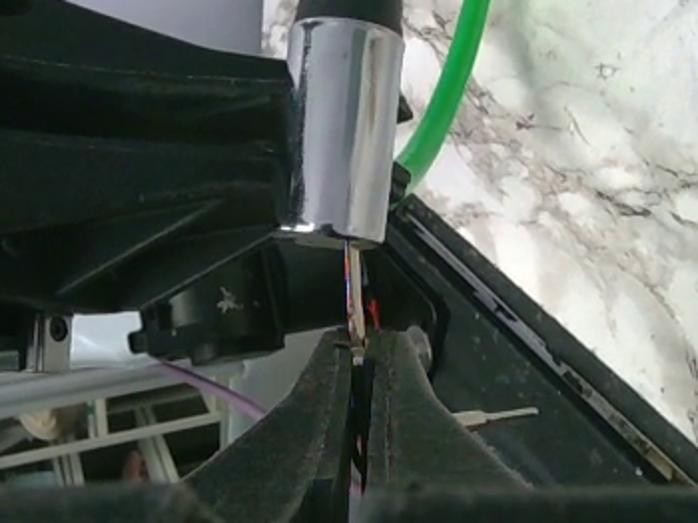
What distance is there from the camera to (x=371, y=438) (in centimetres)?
9.4

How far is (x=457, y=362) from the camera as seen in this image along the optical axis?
0.437 metres

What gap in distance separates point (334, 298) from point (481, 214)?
0.134 meters

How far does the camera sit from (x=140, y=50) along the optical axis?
152 millimetres

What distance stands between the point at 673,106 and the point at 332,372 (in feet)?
0.676

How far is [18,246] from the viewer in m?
0.166

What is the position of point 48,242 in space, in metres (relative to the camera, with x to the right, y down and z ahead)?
(-0.064, -0.004, 0.172)

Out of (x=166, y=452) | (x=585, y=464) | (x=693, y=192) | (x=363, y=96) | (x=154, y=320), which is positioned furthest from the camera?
(x=166, y=452)

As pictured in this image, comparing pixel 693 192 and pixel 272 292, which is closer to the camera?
pixel 693 192

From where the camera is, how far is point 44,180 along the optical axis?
140mm

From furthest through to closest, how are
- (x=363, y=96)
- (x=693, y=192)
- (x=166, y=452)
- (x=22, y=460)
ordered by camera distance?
(x=166, y=452) → (x=22, y=460) → (x=693, y=192) → (x=363, y=96)

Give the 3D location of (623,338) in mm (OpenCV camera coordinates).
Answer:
(112, 31, 311)

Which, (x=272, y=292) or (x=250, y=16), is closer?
(x=272, y=292)

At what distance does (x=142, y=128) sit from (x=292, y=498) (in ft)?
0.342

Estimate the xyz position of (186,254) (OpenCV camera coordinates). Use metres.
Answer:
(-0.038, -0.002, 0.186)

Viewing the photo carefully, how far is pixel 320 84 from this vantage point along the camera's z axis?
138 millimetres

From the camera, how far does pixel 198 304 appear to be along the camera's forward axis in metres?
0.437

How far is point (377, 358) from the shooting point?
4.87 inches

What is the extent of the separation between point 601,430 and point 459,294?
118 millimetres

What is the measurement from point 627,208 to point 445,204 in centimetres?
13.9

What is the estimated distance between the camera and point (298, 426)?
0.097 meters

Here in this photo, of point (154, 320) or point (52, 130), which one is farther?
point (154, 320)

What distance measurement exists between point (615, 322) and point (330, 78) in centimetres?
21.7
